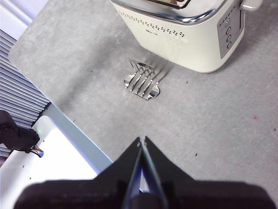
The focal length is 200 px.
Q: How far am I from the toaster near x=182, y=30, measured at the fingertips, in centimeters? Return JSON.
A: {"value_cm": 25.4}
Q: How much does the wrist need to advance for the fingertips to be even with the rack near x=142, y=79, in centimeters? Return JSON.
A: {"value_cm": 39.5}
